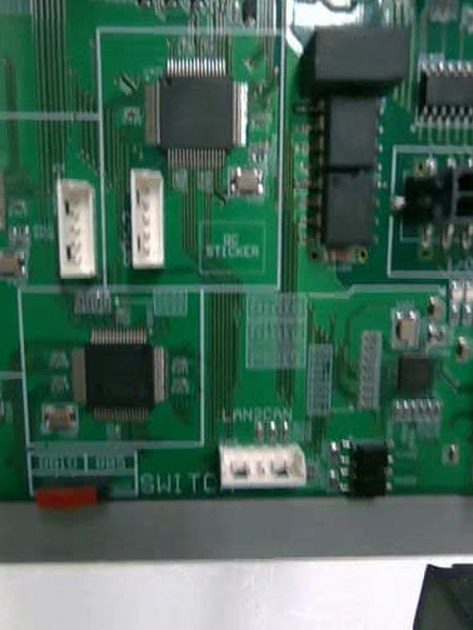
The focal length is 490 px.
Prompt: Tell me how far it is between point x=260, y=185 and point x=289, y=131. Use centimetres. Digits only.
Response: 0.8

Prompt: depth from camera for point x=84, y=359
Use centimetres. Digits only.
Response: 7.1

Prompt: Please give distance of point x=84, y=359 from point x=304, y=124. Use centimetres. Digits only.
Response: 4.6

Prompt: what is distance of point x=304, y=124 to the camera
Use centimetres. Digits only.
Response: 7.0

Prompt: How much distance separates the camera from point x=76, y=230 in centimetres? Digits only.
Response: 6.6

